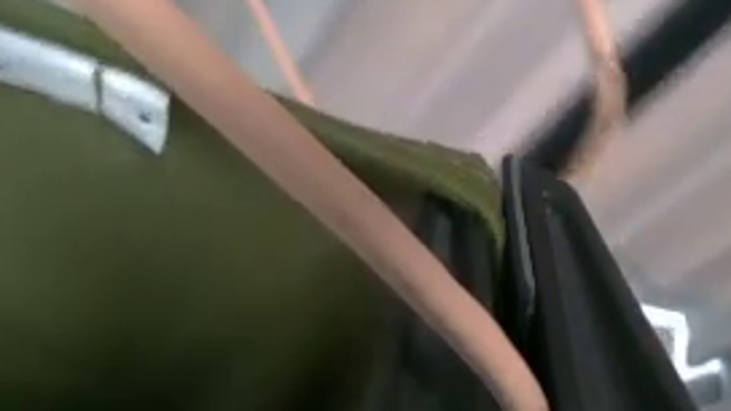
- Determine whether pixel (401, 103) or pixel (321, 1) is closer to the camera.
= pixel (321, 1)
- Work out how far pixel (563, 12) is from the camera's viewpoint. Answer in cm. Digits only.
= 113.4
- I want to know how far pixel (563, 12) is from pixel (401, 103). Answer in cm. Digits only.
= 27.8
- Less than 50 centimeters from the camera: is that where pixel (358, 12) is? Return a boolean.
= False
- Please determine how far apart pixel (640, 141) and pixel (409, 6) are. Answer in cm. Digits only.
= 41.8
- Give me the range from the camera to pixel (673, 135). Answer in cm. Digits only.
= 128.3
- What's the range from the camera to pixel (409, 6)? Answer in cm. Digits only.
= 115.1
- Camera-to-pixel (640, 141) range? Answer in cm. Digits only.
= 129.4
